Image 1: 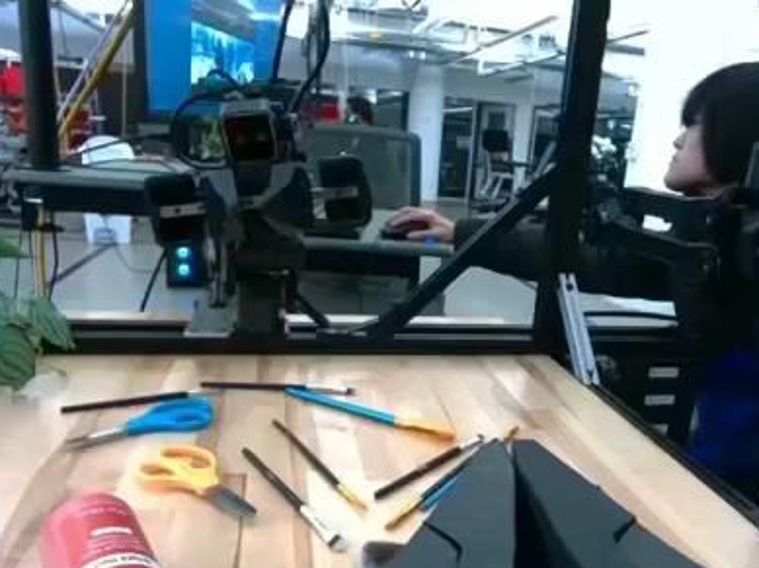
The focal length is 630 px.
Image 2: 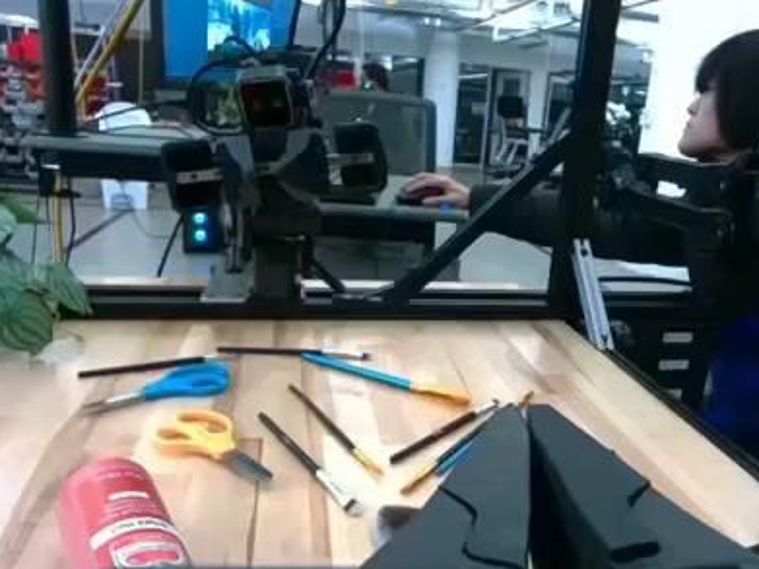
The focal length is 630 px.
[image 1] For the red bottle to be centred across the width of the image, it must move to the right.
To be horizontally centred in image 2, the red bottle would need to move right.
